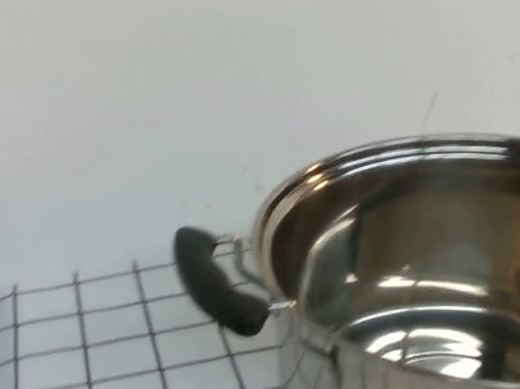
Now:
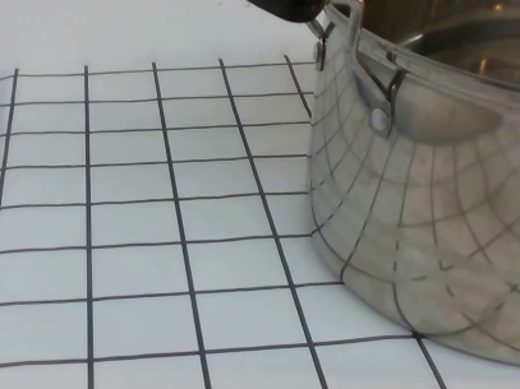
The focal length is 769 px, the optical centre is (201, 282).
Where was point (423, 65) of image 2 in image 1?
[352, 349]
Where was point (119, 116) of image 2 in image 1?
[111, 323]
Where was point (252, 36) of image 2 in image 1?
[218, 227]
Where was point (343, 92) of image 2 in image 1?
[296, 344]
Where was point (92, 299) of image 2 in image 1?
out of view
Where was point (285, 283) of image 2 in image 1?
out of view
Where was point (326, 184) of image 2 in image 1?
out of view
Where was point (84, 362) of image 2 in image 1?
out of view
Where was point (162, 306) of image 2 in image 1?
out of view
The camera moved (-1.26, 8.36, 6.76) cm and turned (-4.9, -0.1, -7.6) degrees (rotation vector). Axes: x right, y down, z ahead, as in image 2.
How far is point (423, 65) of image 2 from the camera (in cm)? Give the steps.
In image 1: (352, 349)
Lens distortion: small
With the camera's turn undone = (352, 349) rotated by (4.9, 0.1, 7.6) degrees = (347, 303)
Parallax in y = 303 − 65 = 238 px
Pixels from centre = 303 − 282 = 21 px
Depth = (focal length × move down − pixels from centre × move ahead) ÷ parallax = (769 × 8.36 − 21 × 6.76) ÷ 238 = (6428.84 − 141.96) ÷ 238 = 6286.88 ÷ 238 = 26.4 cm
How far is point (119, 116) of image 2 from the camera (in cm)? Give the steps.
In image 1: (111, 323)
Lens distortion: small
With the camera's turn undone = (111, 323) rotated by (4.9, 0.1, 7.6) degrees = (112, 245)
Parallax in y = 245 − 116 = 129 px
Pixels from centre = 245 − 282 = -37 px
Depth = (focal length × move down − pixels from centre × move ahead) ÷ parallax = (769 × 8.36 − (-37) × 6.76) ÷ 129 = (6428.84 − (-250.12)) ÷ 129 = 6678.96 ÷ 129 = 51.8 cm
